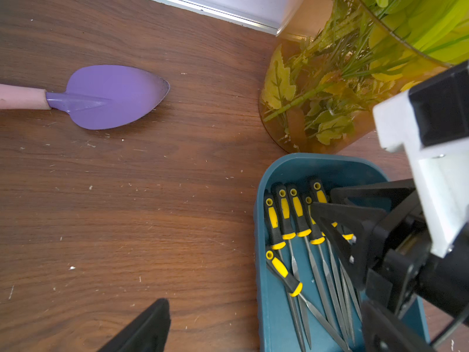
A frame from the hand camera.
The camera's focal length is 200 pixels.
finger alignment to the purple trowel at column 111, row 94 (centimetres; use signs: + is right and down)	[-17.0, -7.8]
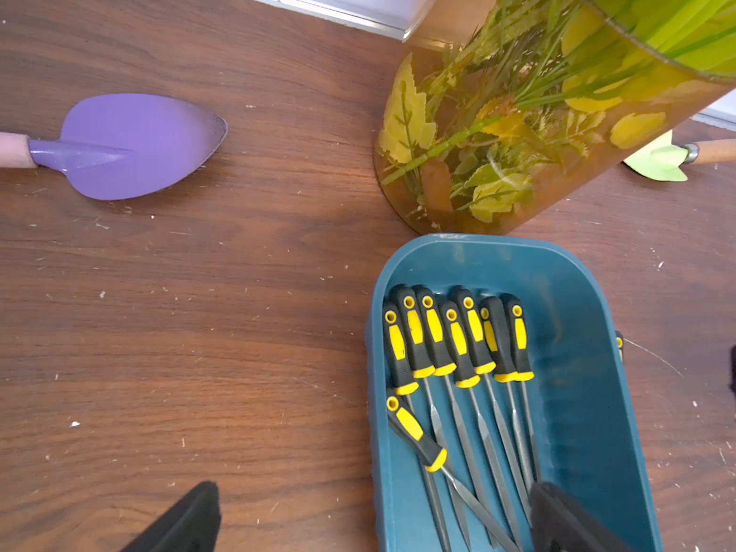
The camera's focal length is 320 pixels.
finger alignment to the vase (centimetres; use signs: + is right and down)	[8.2, -10.1]
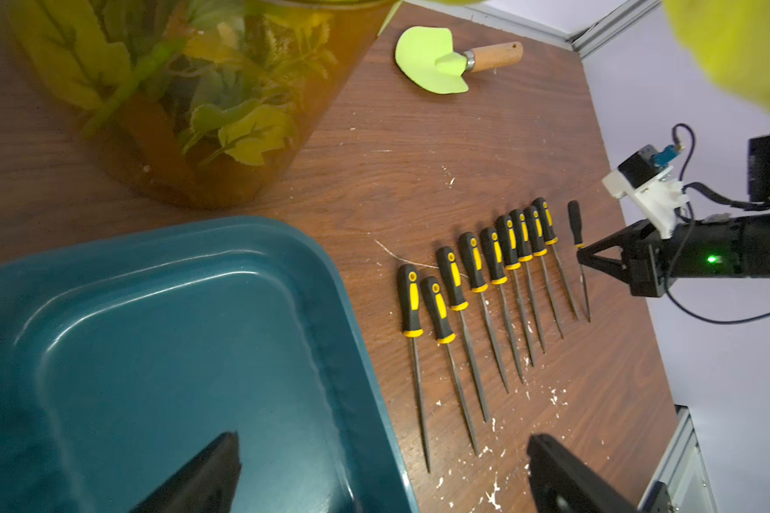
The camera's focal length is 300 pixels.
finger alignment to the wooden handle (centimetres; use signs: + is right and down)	[14.5, -14.5]
